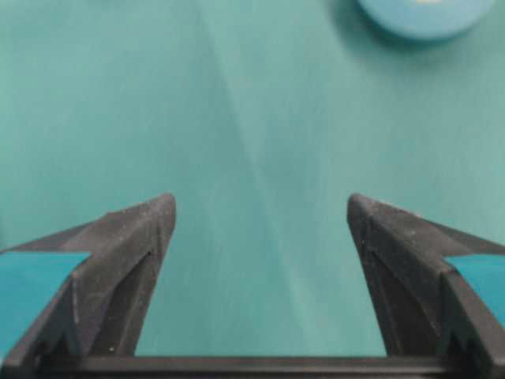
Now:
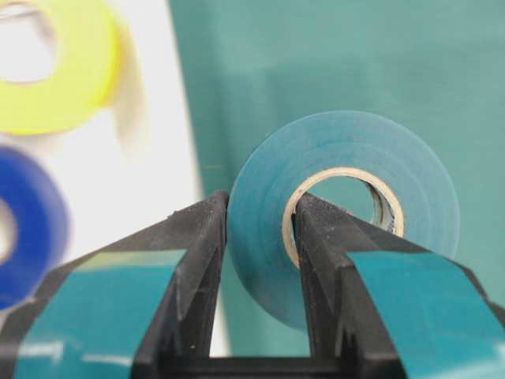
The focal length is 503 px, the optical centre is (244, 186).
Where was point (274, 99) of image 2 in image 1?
out of view
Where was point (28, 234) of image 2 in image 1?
out of view
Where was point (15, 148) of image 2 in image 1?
out of view
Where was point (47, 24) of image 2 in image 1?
out of view
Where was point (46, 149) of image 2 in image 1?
out of view
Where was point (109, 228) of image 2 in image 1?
out of view
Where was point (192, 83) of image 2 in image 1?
out of view
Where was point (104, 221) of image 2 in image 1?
out of view
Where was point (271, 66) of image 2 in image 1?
out of view
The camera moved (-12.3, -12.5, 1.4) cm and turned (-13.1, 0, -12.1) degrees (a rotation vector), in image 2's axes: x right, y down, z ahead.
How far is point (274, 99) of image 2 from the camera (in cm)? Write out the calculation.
Match in image 1: out of view, so can't triangulate
Depth by eye ≈ 22.1 cm
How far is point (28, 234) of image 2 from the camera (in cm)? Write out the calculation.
Match in image 1: out of view, so can't triangulate
Depth by eye ≈ 21.6 cm
